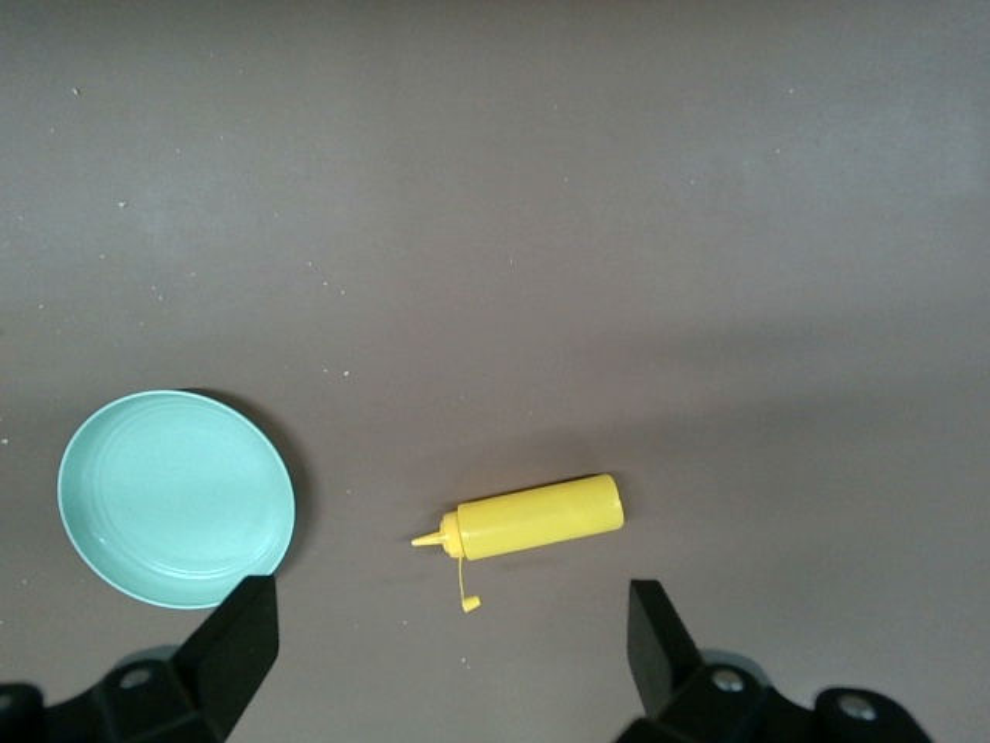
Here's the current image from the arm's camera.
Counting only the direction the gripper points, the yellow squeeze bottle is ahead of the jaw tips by 324 millimeters.
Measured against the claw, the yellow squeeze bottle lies right.
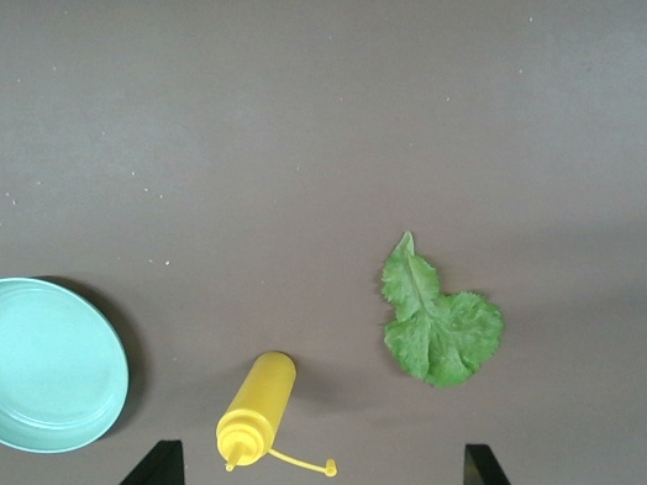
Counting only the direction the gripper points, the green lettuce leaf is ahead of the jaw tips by 338 millimeters.
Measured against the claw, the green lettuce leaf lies right.
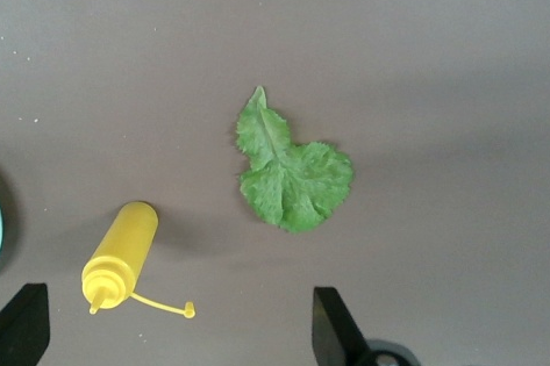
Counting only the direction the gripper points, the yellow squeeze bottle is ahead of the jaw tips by 212 millimeters.
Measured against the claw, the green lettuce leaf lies right.
